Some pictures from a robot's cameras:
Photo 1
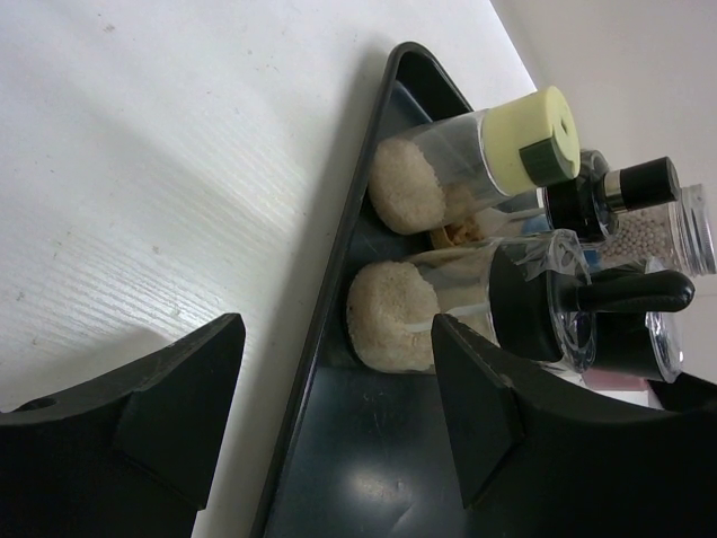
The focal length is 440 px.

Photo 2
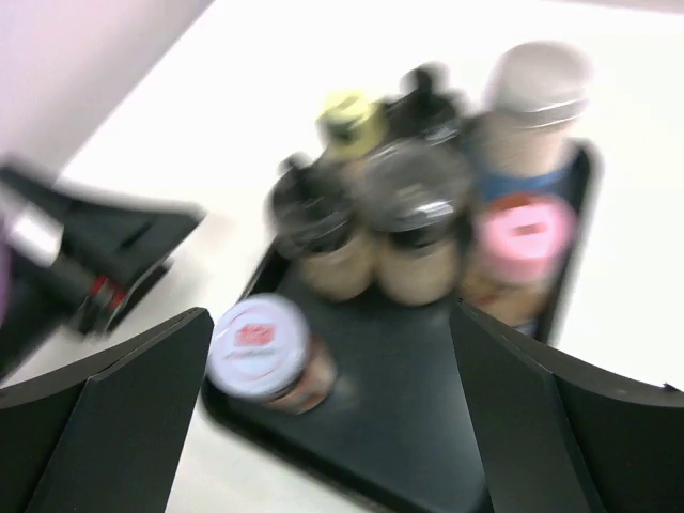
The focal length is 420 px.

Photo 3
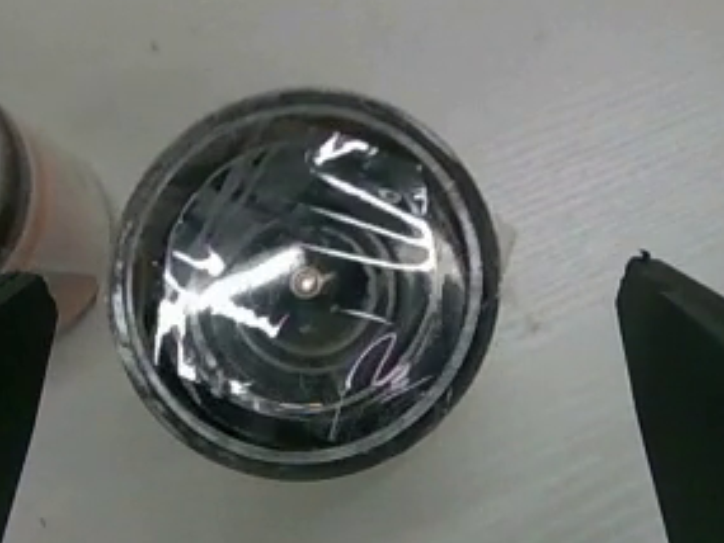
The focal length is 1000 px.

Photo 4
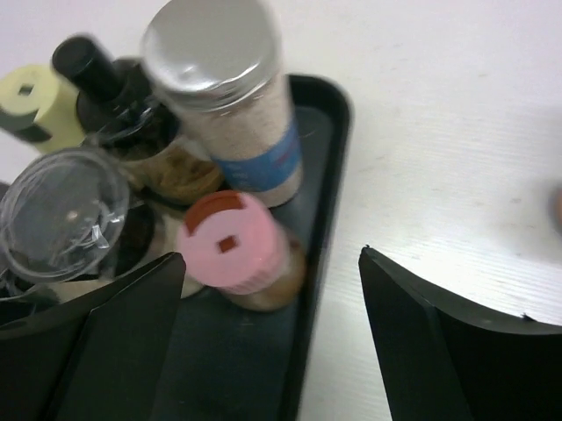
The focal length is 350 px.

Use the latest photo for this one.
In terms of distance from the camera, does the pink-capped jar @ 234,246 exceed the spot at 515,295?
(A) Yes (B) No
B
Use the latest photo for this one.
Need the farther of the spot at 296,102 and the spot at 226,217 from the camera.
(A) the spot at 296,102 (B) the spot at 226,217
A
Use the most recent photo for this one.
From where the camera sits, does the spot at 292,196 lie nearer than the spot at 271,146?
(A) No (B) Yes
A
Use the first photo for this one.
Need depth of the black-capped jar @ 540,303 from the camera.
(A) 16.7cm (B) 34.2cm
A
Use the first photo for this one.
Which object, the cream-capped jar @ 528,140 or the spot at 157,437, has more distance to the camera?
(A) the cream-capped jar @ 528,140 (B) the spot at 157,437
A
